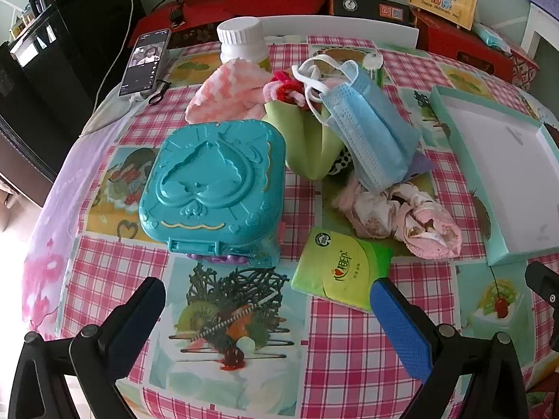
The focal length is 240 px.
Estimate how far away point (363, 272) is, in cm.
14.4
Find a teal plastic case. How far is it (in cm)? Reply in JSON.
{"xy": [213, 184], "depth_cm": 11.2}
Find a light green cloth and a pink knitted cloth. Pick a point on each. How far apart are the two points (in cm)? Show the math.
Light green cloth: at (307, 141), depth ≈ 17.4 cm
Pink knitted cloth: at (228, 94), depth ≈ 21.1 cm
Difference across the image ≈ 9.0 cm
Depth difference = 21.1 − 17.4 = 3.7 cm
Distance = √(difference across the image² + depth difference²) = √(9.0² + 3.7²) = 9.7 cm
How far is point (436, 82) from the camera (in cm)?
26.7
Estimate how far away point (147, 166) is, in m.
0.238
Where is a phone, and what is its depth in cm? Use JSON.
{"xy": [146, 62], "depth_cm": 32.6}
